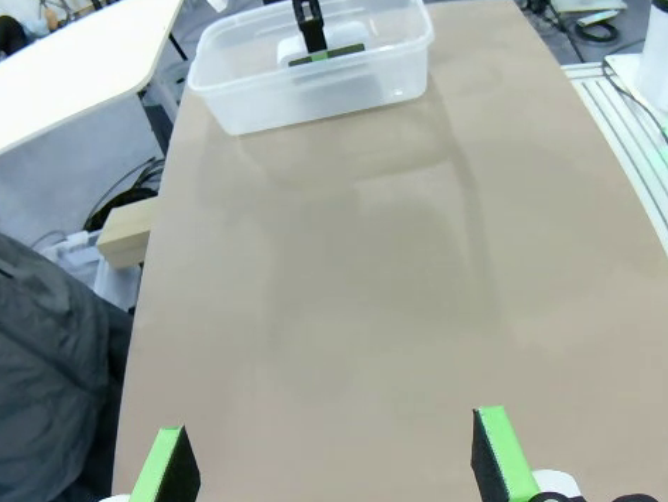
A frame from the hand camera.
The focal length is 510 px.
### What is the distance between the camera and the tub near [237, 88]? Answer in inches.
24.9 in

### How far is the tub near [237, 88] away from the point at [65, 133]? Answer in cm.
260.7 cm

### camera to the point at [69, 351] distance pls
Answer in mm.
575 mm

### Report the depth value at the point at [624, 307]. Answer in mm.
446 mm

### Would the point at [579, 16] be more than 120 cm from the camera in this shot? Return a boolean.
True

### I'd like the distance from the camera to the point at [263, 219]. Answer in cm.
61.4 cm

